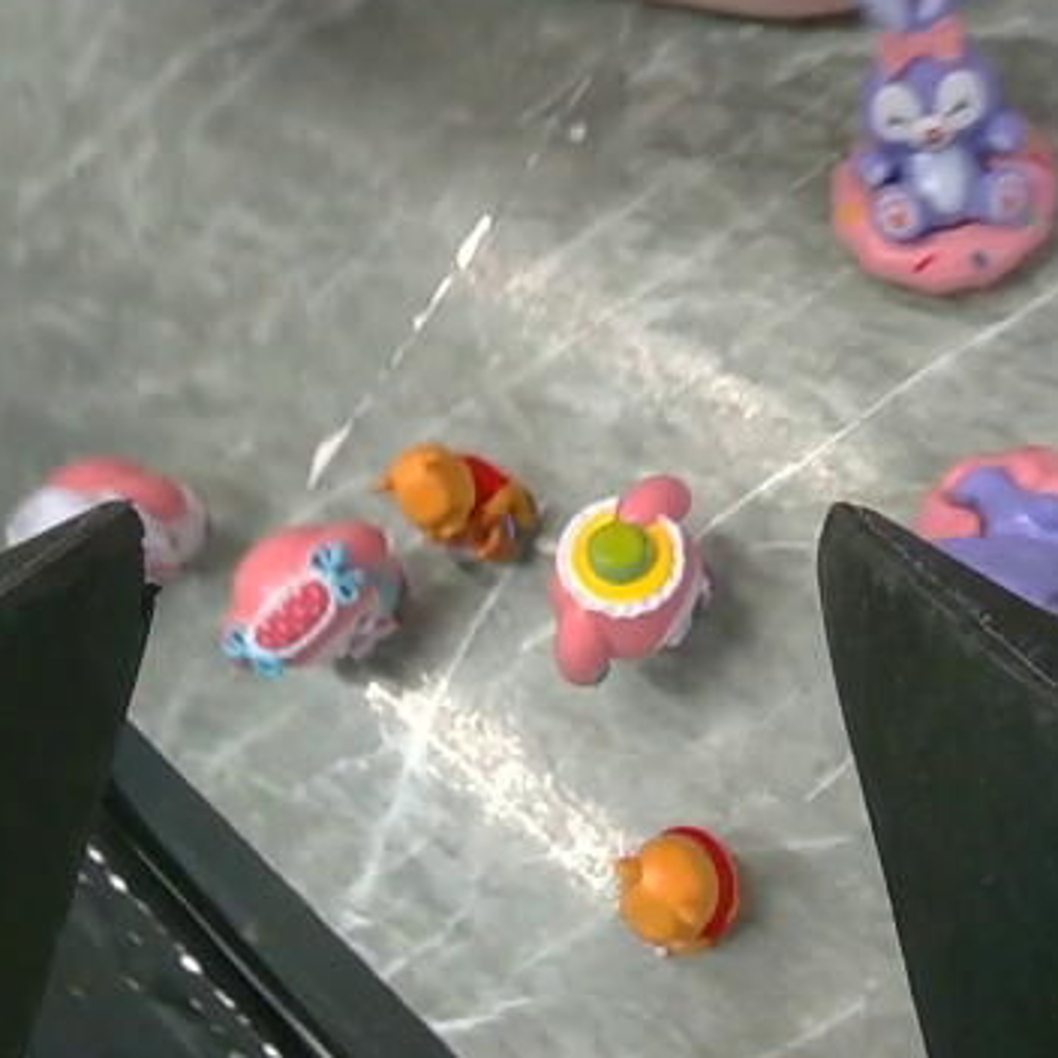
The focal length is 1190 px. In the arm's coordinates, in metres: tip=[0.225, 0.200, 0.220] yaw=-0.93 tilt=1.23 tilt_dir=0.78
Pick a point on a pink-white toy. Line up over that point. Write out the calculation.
Pink-white toy: at (629, 587)
Going straight down, the gripper lands at: (782, 678)
Gap right in the picture ≈ -0.027 m
Gap up in the picture ≈ 0.019 m
Picture right, in the arm's axes = (cos(yaw), sin(yaw)) = (cos(-0.93), sin(-0.93)) = (0.598, -0.802)
Picture up, in the arm's axes = (-sin(yaw), cos(yaw)) = (0.802, 0.598)
Move = gap right × picture right + gap up × picture up = -0.027 × (0.598, -0.802) + 0.019 × (0.802, 0.598) = (-0.001, 0.033) m
Target = tip + move = (0.225, 0.200) + (-0.001, 0.033) = (0.224, 0.233) m
Distance to move = √((-0.001)² + 0.033²) = 0.033 m
Already lined up (within 0.02 m)? 0.033 ≥ 0.02, so no
